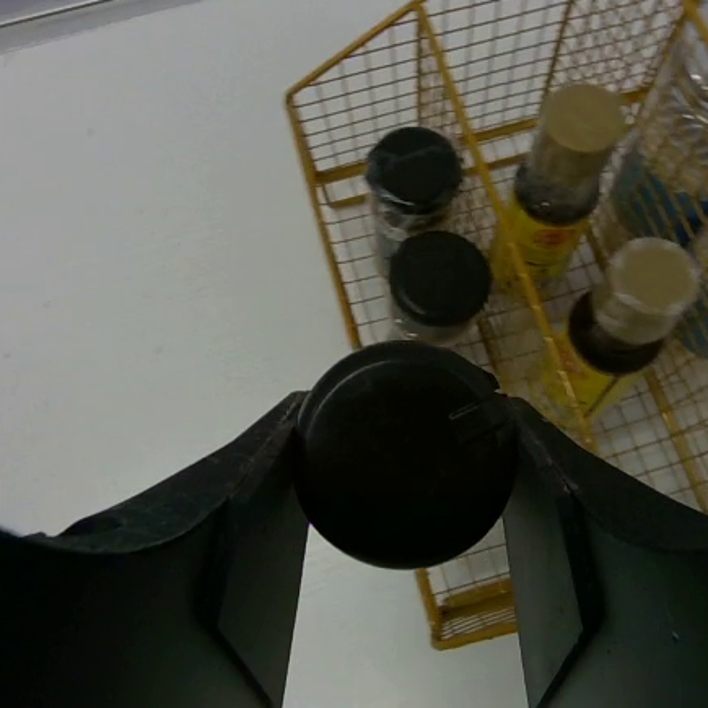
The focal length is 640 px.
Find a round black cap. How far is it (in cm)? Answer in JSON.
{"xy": [406, 420], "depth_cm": 11.8}
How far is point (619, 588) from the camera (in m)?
0.059
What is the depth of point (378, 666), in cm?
33.4
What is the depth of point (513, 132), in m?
0.390
